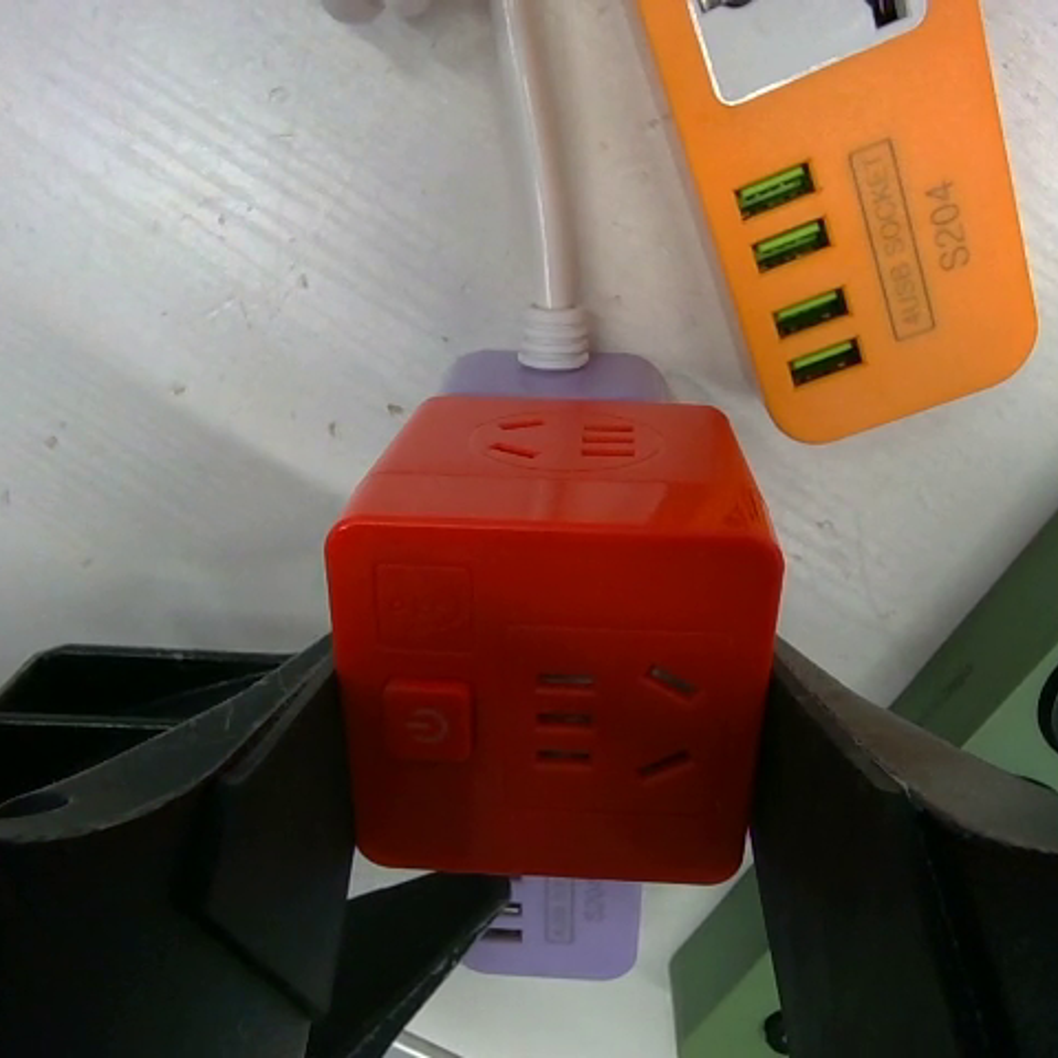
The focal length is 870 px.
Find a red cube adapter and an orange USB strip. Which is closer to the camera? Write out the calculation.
Red cube adapter: pixel (556, 571), depth ≈ 10.9 cm
Orange USB strip: pixel (840, 137), depth ≈ 13.8 cm
Comparison: 10.9 < 13.8
Answer: red cube adapter
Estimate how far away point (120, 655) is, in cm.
17.9
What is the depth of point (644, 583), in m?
0.109
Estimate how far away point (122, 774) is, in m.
0.083
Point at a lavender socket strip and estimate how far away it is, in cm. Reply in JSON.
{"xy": [567, 926], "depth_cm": 21.9}
